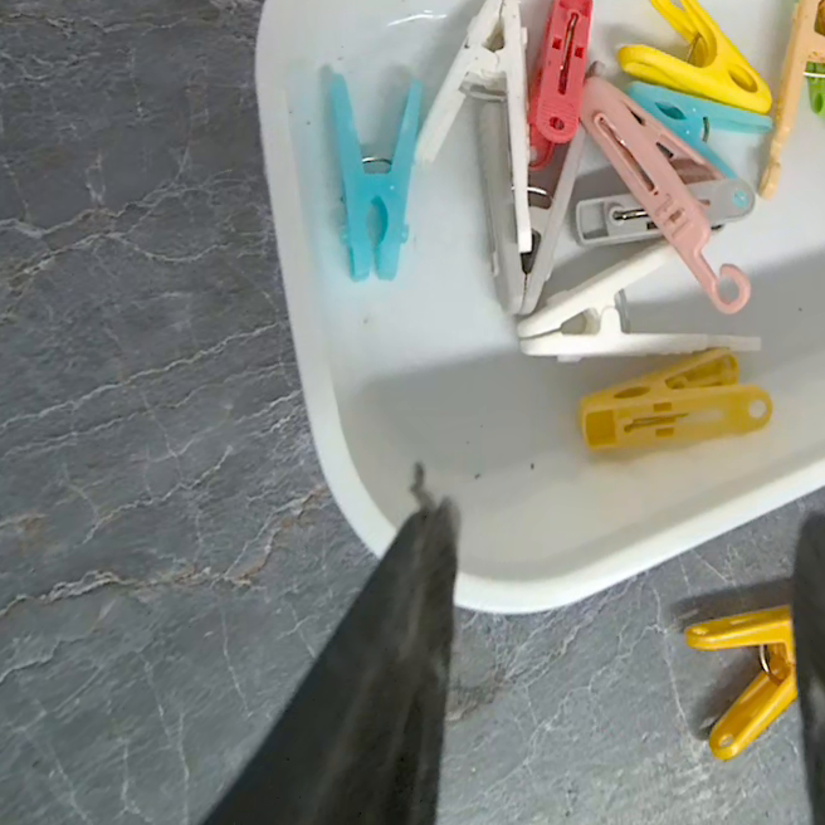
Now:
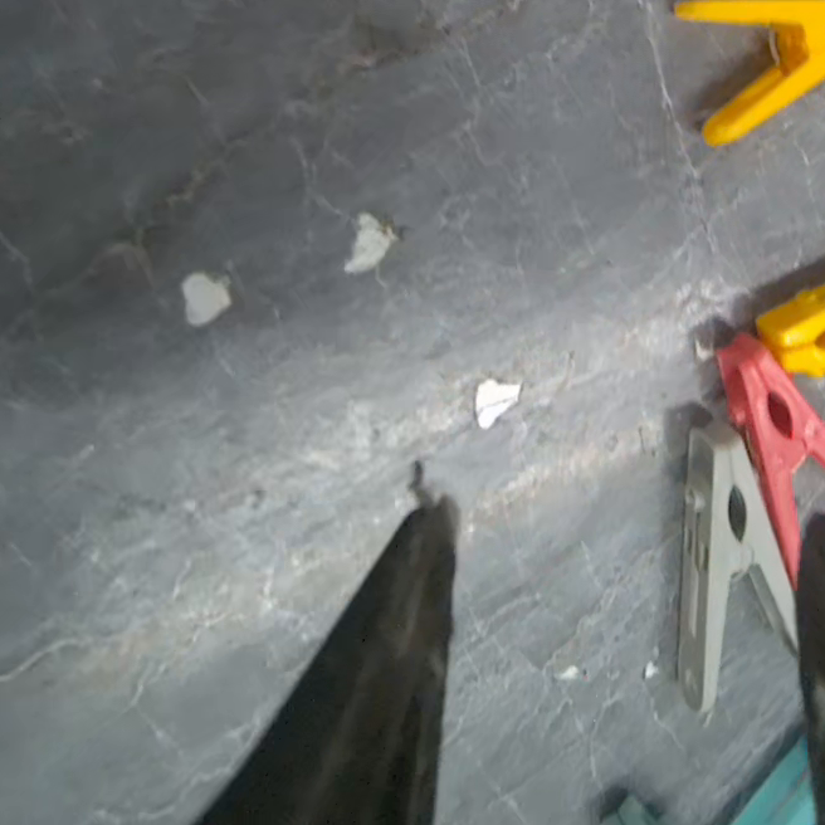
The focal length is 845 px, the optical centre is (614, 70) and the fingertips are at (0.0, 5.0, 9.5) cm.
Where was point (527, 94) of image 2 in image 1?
[572, 725]
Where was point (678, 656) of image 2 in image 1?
out of view
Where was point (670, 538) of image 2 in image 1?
out of view
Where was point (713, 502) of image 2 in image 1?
out of view
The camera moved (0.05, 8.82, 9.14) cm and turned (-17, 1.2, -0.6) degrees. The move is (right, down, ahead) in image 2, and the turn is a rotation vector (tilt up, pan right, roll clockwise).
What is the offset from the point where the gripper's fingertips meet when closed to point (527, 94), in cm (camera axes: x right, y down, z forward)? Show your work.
Match in image 1: (572, 725)
Lens distortion: small, but non-square pixels can throw off triangulation
Depth ~ 17.7 cm
Right of the camera = (x - centre x) * depth / focal length = (527 - 614) * 17.7 / 845 = -1.8 cm
Down from the camera = (y - centre y) * depth / focal length = (94 - 70) * 17.7 / 845 = 0.5 cm
Offset = (right, down, depth) - fingertips = (-1.8, 0.5, 17.7) - (0.0, 5.0, 9.5) = (-1.8, -4.5, 8.2) cm
Would the fingertips close on that exact spot? no
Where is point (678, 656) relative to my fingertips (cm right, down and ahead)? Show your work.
Match in image 1: out of view, so can't triangulate
Depth ~ 19.0 cm
Right of the camera ~ 1.4 cm
Down from the camera ~ 12.4 cm
Offset = (right, down, depth) - fingertips = (1.4, 12.4, 19.0) - (0.0, 5.0, 9.5) = (1.4, 7.4, 9.5) cm
Would the fingertips close on that exact spot? no
